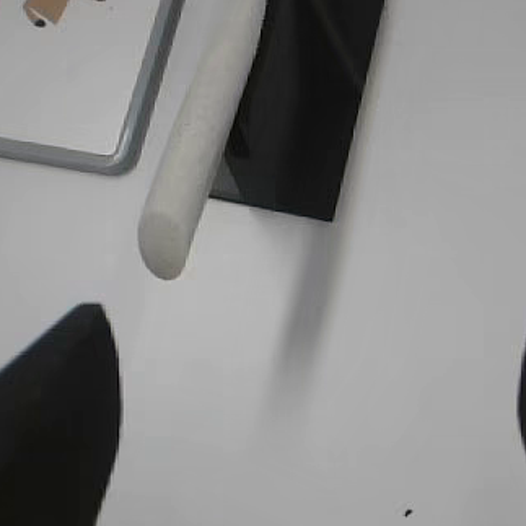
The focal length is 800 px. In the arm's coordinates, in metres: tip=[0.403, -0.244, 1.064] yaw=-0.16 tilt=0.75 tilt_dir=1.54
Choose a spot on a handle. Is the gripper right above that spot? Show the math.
Handle: pixel (181, 188)
Going straight down, the gripper lands at: (381, 430)
Gap right in the picture: about -0.062 m
Gap up in the picture: about 0.076 m
Picture right, in the arm's axes = (cos(yaw), sin(yaw)) = (cos(-0.16), sin(-0.16)) = (0.987, -0.159)
Picture up, in the arm's axes = (-sin(yaw), cos(yaw)) = (0.159, 0.987)
Move = gap right * picture right + gap up * picture up = -0.062 * (0.987, -0.159) + 0.076 * (0.159, 0.987) = (-0.049, 0.085) m
Target = tip + move = (0.403, -0.244) + (-0.049, 0.085) = (0.354, -0.159) m
Distance to move = sqrt((-0.049)^2 + 0.085^2) = 0.098 m
Lined up (within 0.02 m)? 0.098 >= 0.02, so no
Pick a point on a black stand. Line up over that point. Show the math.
Black stand: pixel (300, 105)
Going straight down, the gripper lands at: (381, 430)
Gap right in the picture: about -0.036 m
Gap up in the picture: about 0.161 m
Picture right, in the arm's axes = (cos(yaw), sin(yaw)) = (cos(-0.16), sin(-0.16)) = (0.987, -0.159)
Picture up, in the arm's axes = (-sin(yaw), cos(yaw)) = (0.159, 0.987)
Move = gap right * picture right + gap up * picture up = -0.036 * (0.987, -0.159) + 0.161 * (0.159, 0.987) = (-0.010, 0.165) m
Target = tip + move = (0.403, -0.244) + (-0.010, 0.165) = (0.393, -0.079) m
Distance to move = sqrt((-0.010)^2 + 0.165^2) = 0.165 m
Lined up before moving (within 0.02 m)? 0.165 >= 0.02, so no
